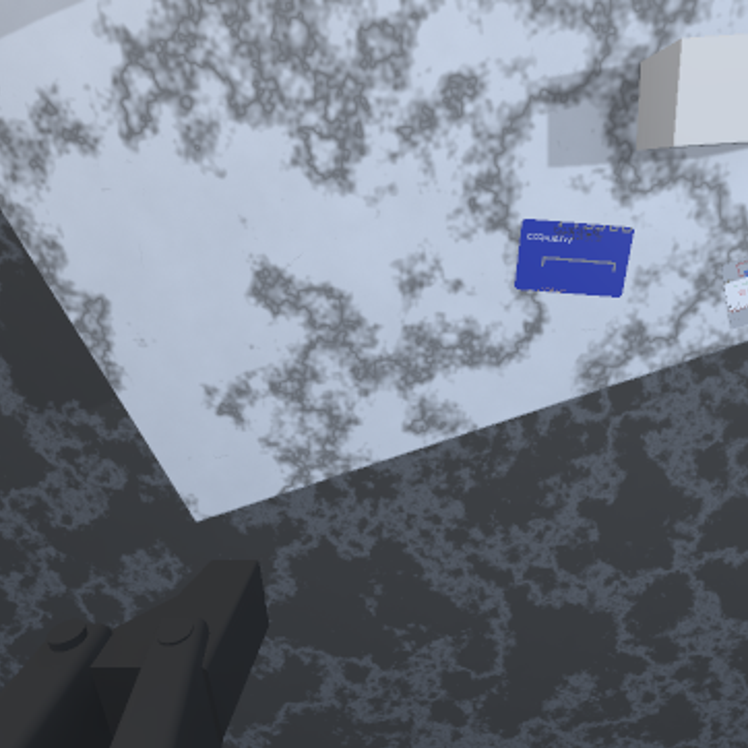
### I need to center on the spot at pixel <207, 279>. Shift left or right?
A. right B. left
B. left

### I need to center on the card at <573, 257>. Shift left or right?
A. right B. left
A. right

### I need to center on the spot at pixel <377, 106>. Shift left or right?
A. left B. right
A. left

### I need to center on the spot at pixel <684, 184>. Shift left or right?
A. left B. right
B. right

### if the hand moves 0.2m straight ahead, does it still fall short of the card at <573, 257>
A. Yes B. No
A. Yes

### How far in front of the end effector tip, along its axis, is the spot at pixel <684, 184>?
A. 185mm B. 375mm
B. 375mm

